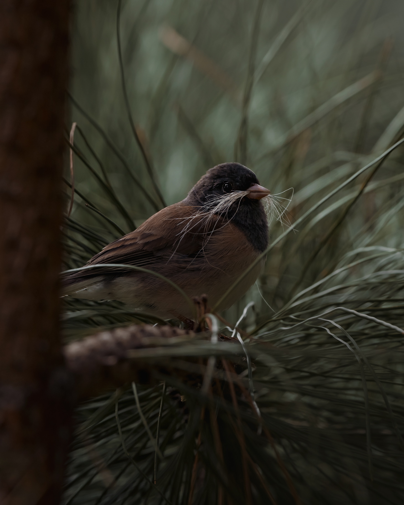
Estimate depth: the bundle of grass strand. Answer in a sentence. The range from the camera to the bundle of grass strand is 14.4 inches.
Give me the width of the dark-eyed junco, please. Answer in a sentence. The real width of the dark-eyed junco is roughly 2.3 inches.
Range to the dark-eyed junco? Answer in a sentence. From where the picture was taken, the dark-eyed junco is about 14.1 inches away.
